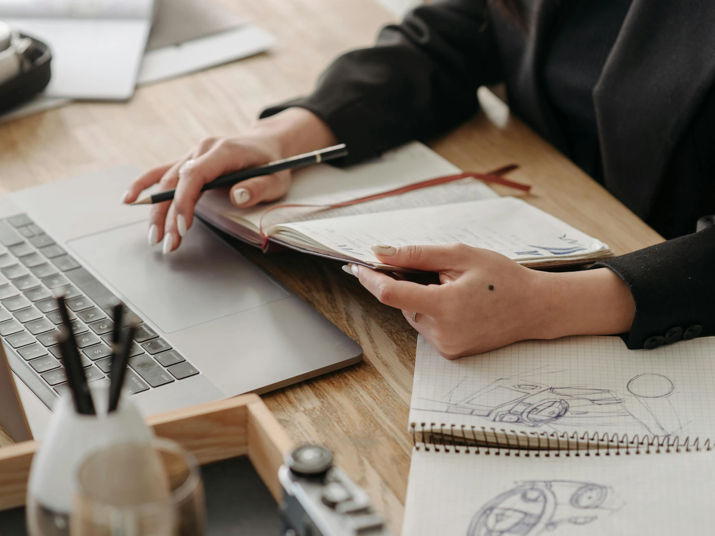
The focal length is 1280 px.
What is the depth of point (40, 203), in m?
0.865
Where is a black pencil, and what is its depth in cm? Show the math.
Position in the image: (251, 173)
Edge pixels: (130, 203), (345, 150)
Apparent size = sqrt((345 - 130)^2 + (203 - 150)^2) = 221 px
Actual size ≈ 14.4 cm
Distance from the camera = focal length * actual size / apparent size = 1280 * 14.4 / 221 = 83.4 cm
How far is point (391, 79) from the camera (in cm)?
94.4
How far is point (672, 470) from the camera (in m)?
0.649
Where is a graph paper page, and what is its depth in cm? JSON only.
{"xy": [578, 388], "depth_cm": 70.1}
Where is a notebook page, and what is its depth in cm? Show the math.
Position in the image: (453, 226)
Edge pixels: (273, 229), (605, 245)
Apparent size = sqrt((605 - 273)^2 + (245 - 229)^2) = 332 px
Actual size ≈ 20.6 cm
Distance from the camera = focal length * actual size / apparent size = 1280 * 20.6 / 332 = 79.4 cm
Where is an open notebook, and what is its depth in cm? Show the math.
Position in the image: (399, 214)
Edge pixels: (199, 203), (610, 249)
Apparent size = sqrt((610 - 199)^2 + (249 - 203)^2) = 414 px
Actual size ≈ 26.2 cm
Distance from the camera = focal length * actual size / apparent size = 1280 * 26.2 / 414 = 81.0 cm
